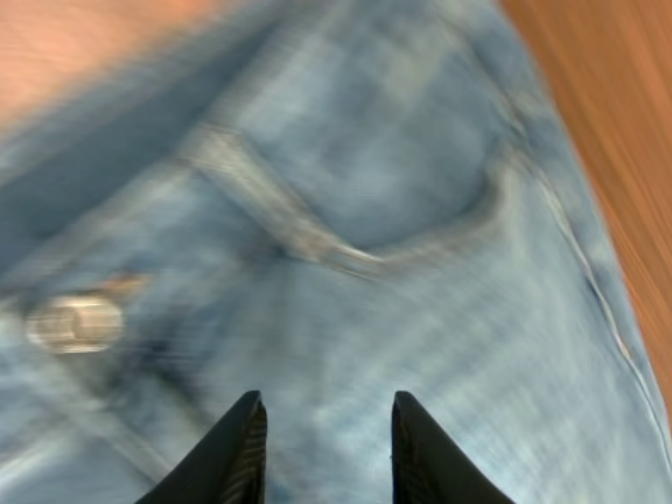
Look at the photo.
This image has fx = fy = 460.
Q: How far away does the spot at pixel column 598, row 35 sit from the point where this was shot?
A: It's roughly 22.2 centimeters from the lens.
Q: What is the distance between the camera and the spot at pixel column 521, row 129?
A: 21.0 centimeters.
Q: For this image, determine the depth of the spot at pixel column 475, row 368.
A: 22.0 centimeters.
